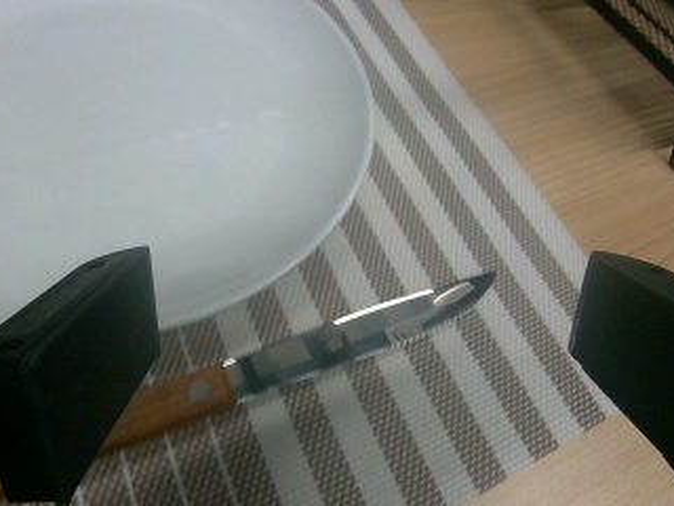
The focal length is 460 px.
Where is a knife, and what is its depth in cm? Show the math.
Location: (169, 405)
Endpoints: (287, 338), (302, 378)
Size in the image = √((302 - 287)² + (378 - 338)²) = 43 px
Actual size ≈ 1.3 cm
Depth = focal length × actual size / size in the image = 460 × 1.3 / 43 = 13.9 cm
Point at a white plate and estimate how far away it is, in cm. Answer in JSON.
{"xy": [100, 127], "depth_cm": 18.3}
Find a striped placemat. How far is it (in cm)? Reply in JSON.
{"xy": [409, 429], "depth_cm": 14.7}
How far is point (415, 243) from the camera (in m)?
0.18
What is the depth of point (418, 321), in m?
0.16
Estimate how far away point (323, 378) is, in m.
0.15
